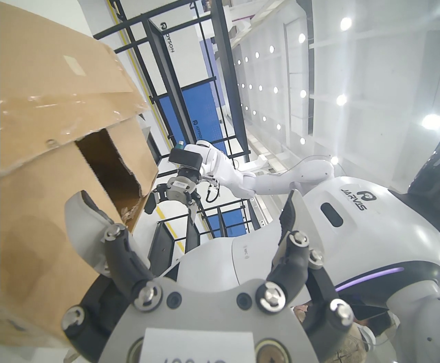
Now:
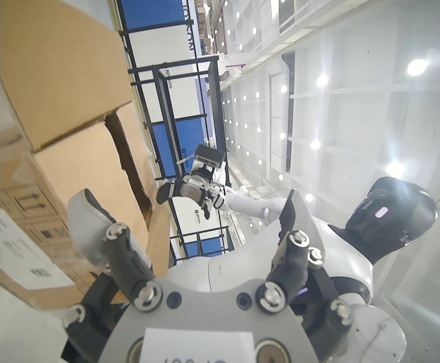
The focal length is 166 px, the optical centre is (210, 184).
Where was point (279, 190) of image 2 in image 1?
[301, 155]
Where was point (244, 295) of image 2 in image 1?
on the gripper
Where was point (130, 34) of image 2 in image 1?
out of view
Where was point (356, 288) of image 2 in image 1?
[429, 272]
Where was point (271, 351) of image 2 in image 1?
on the gripper
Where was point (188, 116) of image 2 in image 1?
[196, 82]
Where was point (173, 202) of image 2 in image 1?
hidden
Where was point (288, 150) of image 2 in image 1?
[310, 109]
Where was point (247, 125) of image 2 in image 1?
[262, 87]
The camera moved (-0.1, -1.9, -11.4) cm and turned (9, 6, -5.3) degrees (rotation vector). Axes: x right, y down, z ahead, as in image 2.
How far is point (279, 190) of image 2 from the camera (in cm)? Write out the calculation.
Same point in image 1: (301, 155)
Lens distortion: small
With the camera's turn undone = (301, 155) rotated by (-9, -6, 5.3) degrees = (280, 189)
Parallax in x = 280 - 279 = 1 px, too small to triangulate
Depth by eye ≈ 711.4 cm
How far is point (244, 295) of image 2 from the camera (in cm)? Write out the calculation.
Same point in image 1: it moves with the camera, so can't triangulate
Depth by eye ≈ 5.7 cm
